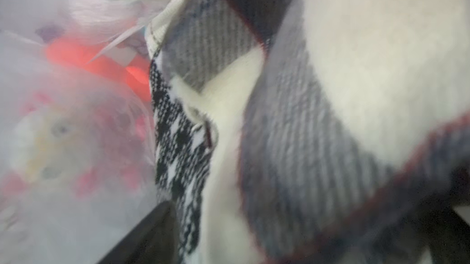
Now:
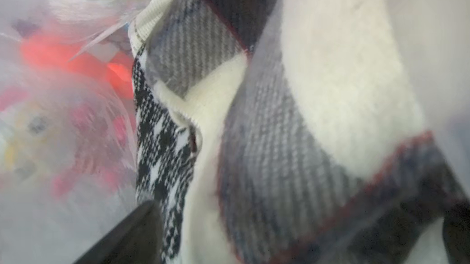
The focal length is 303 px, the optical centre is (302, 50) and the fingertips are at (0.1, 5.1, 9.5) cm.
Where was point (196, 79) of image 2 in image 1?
[213, 74]
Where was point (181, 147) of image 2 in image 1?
[197, 144]
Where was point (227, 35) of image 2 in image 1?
[243, 29]
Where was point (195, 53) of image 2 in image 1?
[211, 47]
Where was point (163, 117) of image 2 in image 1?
[180, 116]
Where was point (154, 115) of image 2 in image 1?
[171, 114]
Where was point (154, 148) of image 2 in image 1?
[171, 147]
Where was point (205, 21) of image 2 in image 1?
[221, 15]
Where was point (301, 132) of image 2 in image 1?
[328, 118]
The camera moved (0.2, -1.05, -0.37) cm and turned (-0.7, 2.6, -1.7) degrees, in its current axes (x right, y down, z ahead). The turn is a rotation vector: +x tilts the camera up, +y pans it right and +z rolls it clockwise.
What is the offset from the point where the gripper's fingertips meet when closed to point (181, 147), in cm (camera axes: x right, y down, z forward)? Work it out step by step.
In image 1: (197, 144)
Lens distortion: small, but non-square pixels can throw off triangulation
Depth: about 23.2 cm
Right of the camera: about -9.3 cm
Down from the camera: about 6.9 cm
Offset = (right, down, depth) - fingertips = (-9.3, 6.9, 23.2) - (0.1, 5.1, 9.5) = (-9.4, 1.8, 13.7) cm
Would the fingertips close on that exact spot? no
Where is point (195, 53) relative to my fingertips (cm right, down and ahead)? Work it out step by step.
In image 1: (211, 47)
Lens distortion: small, but non-square pixels can throw off triangulation
Depth: about 15.4 cm
Right of the camera = (x - centre x) * depth / focal length = (195 - 302) * 15.4 / 303 = -5.4 cm
Down from the camera = (y - centre y) * depth / focal length = (53 - 50) * 15.4 / 303 = 0.2 cm
Offset = (right, down, depth) - fingertips = (-5.4, 0.2, 15.4) - (0.1, 5.1, 9.5) = (-5.5, -4.9, 5.9) cm
Would the fingertips close on that exact spot? no
